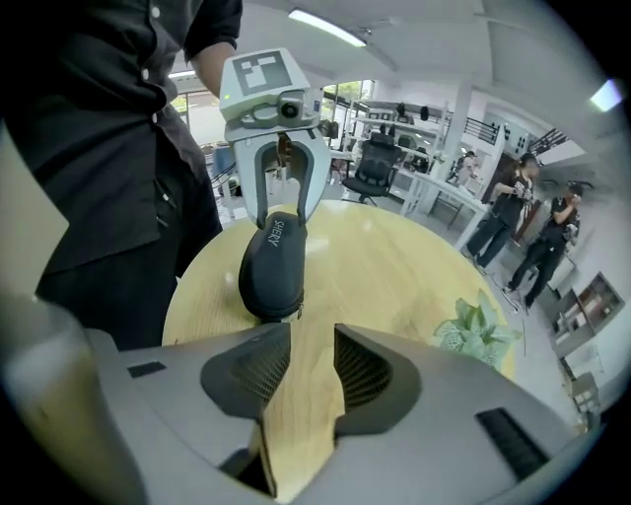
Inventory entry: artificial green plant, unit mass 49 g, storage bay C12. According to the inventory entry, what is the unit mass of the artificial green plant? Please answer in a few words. 49 g
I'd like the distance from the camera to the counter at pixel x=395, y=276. 8.8 in
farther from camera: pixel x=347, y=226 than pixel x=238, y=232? yes
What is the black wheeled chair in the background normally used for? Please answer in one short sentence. It is normally used for sitting at a desk.
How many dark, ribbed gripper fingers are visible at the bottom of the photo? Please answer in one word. Two
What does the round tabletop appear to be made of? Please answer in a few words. Light-coloured wood
